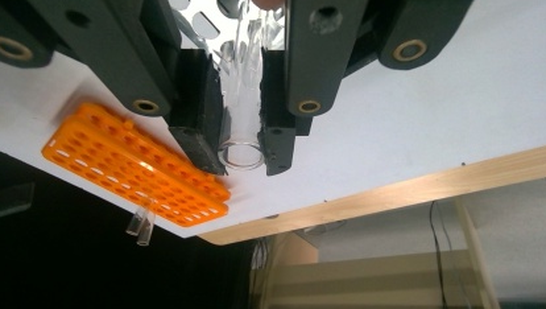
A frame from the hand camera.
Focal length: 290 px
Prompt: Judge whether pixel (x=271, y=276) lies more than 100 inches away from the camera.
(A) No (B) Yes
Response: (A)

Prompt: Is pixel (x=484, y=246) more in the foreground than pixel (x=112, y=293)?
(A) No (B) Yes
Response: (A)

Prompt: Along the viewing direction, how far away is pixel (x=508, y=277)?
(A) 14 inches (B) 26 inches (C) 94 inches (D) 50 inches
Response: (C)

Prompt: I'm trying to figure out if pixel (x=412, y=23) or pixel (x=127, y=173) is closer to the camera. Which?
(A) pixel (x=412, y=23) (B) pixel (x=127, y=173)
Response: (A)

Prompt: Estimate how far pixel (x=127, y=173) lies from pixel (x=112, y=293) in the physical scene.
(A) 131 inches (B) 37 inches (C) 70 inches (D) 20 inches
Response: (B)

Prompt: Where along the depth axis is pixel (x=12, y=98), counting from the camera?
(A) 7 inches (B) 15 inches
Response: (B)

